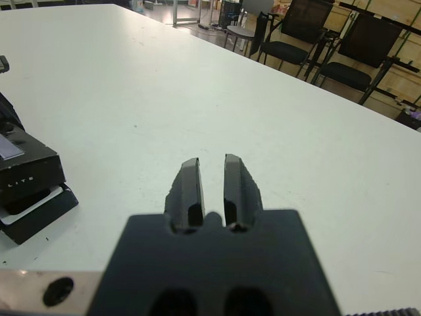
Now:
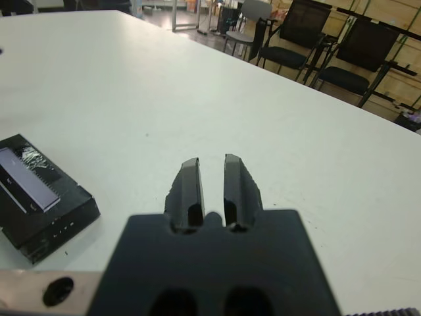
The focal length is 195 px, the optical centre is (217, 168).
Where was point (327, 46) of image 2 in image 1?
[329, 41]
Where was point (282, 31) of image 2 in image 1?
[284, 25]
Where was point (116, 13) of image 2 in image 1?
[114, 7]
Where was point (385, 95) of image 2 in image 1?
[387, 92]
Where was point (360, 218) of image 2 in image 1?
[344, 210]
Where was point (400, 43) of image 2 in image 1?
[403, 38]
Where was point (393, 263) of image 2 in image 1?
[375, 254]
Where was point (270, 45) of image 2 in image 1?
[271, 39]
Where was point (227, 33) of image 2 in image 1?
[228, 27]
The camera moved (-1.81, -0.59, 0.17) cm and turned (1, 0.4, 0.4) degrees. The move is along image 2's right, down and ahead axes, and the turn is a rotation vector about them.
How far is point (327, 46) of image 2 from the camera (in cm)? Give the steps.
Match in image 1: (329, 41)
Lens distortion: small
Without the rotation = (329, 41) rotated by (-1, -0.4, -0.4) degrees = (325, 46)
Parallax in x = 325 − 327 = -2 px, too small to triangulate
Depth ≈ 196.6 cm
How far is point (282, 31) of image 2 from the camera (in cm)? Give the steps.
Match in image 1: (284, 25)
Lens distortion: small
Without the rotation = (284, 25) rotated by (-1, -0.4, -0.4) degrees = (281, 30)
Parallax in x = 281 − 282 = -1 px, too small to triangulate
Depth ≈ 218.4 cm
